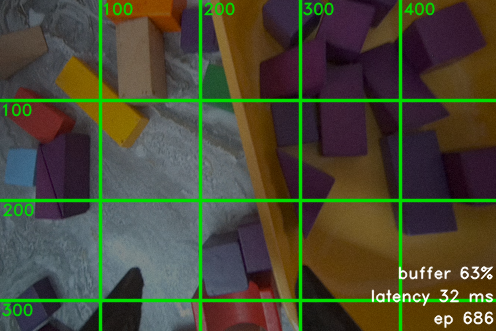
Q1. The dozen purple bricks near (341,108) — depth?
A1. about 0.172 m

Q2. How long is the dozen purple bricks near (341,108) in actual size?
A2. about 0.058 m

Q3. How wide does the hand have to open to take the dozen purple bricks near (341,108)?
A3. about 0.029 m

